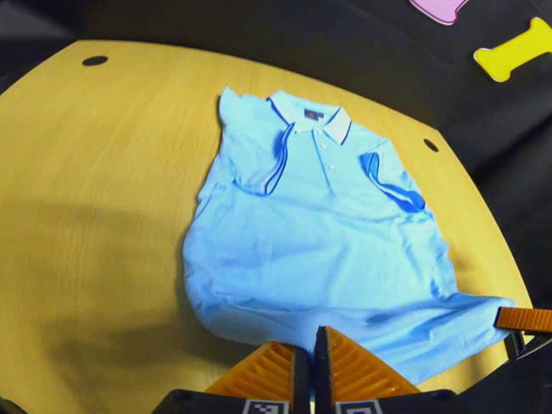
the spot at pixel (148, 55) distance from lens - 44.2 cm
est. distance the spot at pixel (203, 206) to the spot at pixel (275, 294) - 12.7 cm
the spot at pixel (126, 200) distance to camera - 26.4 cm
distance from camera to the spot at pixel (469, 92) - 54.6 cm
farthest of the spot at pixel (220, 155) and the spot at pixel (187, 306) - the spot at pixel (220, 155)
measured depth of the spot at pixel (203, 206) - 28.4 cm
